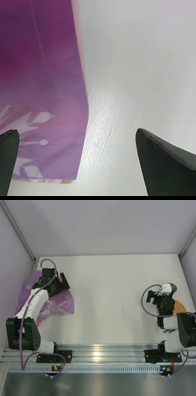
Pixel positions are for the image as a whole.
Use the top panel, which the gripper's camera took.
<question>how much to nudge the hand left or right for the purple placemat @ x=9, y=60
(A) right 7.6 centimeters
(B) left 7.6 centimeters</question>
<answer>B</answer>
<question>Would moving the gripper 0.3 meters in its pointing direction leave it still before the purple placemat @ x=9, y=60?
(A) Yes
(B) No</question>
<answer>B</answer>
